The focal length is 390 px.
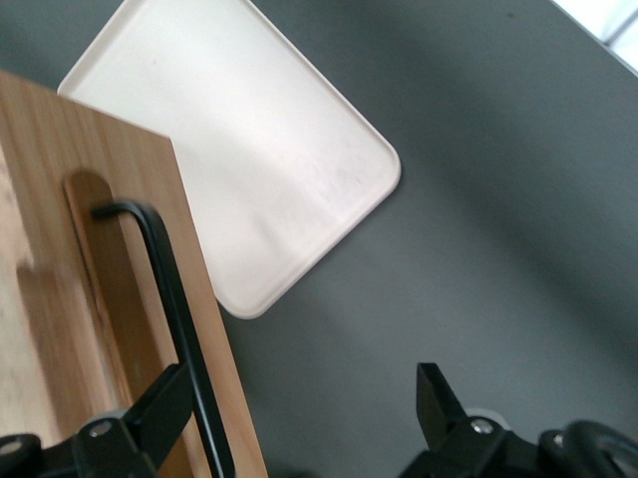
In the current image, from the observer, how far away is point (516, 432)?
0.420 meters

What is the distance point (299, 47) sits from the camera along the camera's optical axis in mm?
427

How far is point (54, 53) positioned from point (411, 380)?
598 mm

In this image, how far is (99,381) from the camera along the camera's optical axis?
6.70 inches

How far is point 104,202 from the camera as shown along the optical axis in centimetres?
20.9

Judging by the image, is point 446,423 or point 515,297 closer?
point 446,423

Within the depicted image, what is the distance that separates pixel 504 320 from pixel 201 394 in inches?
13.50

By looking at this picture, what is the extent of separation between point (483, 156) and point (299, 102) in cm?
20.9

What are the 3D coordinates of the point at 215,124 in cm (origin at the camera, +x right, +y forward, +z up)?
(-12.7, 45.2, 13.5)

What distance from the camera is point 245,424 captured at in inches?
9.47

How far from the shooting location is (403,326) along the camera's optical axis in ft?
1.424

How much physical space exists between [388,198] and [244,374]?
0.277 metres

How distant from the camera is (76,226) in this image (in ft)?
0.616

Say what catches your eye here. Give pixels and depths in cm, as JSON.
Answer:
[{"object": "black bar handle", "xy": [164, 289], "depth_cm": 19.6}]

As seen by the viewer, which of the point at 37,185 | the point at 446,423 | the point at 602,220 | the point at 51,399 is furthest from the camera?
the point at 602,220

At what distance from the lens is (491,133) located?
39.9cm

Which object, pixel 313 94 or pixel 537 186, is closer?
pixel 537 186

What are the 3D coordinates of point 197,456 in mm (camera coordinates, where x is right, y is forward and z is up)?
(-62, 187, -107)
